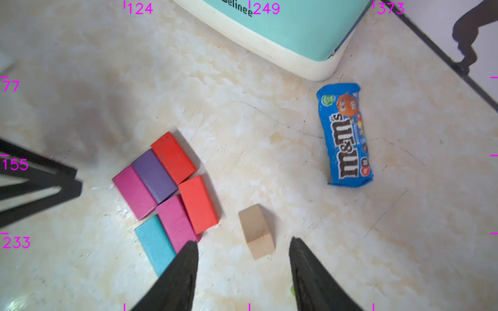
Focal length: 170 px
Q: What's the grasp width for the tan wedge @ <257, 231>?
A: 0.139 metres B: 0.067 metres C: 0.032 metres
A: C
